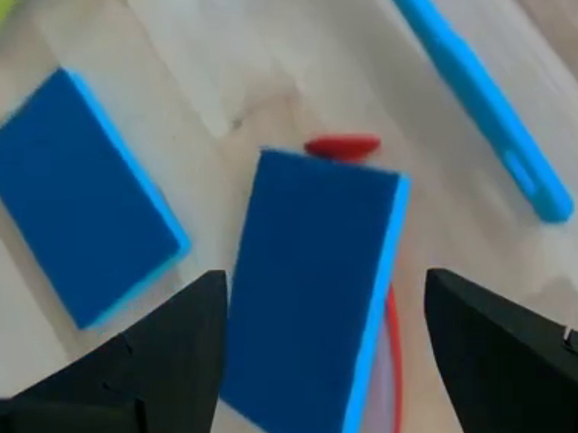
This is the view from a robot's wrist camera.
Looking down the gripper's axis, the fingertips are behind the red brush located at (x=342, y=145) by 9.3 centimetres.
